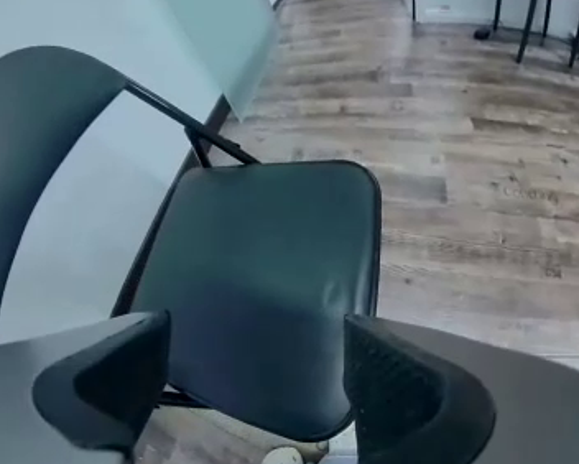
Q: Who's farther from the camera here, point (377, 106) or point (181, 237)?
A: point (377, 106)
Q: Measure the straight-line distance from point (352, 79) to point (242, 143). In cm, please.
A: 61 cm
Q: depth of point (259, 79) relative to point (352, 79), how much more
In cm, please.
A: 19 cm
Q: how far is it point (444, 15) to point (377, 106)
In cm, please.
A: 88 cm
